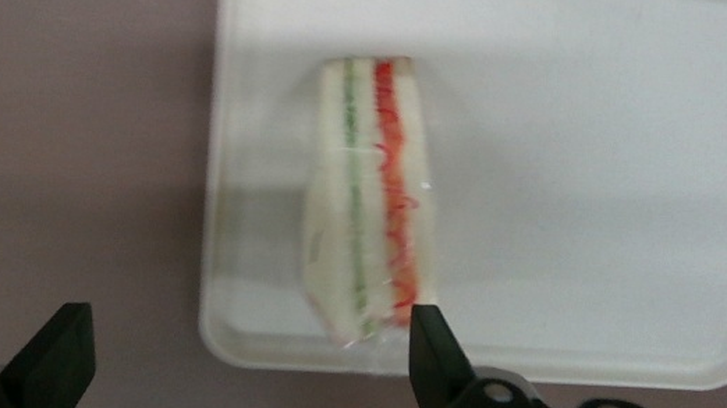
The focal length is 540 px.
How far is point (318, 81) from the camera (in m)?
0.300
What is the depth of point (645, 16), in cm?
29.9
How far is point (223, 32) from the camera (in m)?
0.290
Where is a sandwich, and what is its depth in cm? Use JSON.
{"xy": [373, 199], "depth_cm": 24.8}
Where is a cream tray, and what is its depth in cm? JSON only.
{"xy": [573, 146], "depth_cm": 32.0}
